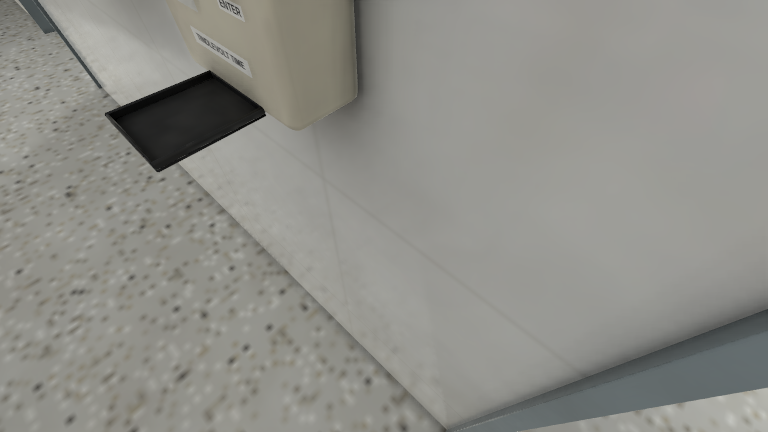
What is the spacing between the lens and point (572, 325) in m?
0.332

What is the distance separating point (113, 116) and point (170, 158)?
97 mm

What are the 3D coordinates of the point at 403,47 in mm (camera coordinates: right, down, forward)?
(16, -141, 270)

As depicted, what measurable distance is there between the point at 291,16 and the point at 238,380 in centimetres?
127.9

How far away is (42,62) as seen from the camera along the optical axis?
243.0cm

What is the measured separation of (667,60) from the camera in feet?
0.532

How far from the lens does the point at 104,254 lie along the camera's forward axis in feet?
4.806

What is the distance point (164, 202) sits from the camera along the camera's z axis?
65.03 inches

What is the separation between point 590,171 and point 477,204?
0.368 feet

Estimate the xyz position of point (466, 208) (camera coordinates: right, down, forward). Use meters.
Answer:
(0.086, -0.008, 0.337)

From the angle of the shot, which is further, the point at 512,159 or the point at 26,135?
the point at 26,135

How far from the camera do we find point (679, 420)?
112.2 cm

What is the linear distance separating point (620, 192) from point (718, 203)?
0.047m

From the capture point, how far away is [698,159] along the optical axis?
0.177 m

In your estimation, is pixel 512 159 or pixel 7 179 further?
pixel 7 179

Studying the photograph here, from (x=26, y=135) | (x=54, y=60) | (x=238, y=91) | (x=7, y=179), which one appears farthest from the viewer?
(x=54, y=60)

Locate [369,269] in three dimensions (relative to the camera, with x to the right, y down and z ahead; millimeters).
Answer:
(-30, 110, 661)

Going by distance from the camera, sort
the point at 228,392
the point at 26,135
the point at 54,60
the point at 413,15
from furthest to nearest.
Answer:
the point at 54,60 > the point at 26,135 > the point at 228,392 > the point at 413,15

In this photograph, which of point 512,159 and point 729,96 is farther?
point 512,159

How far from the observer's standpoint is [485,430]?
705 millimetres

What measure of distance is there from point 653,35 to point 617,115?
44 mm

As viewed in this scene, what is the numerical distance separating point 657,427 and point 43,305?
2.375 metres

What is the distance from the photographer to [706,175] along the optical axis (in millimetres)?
179
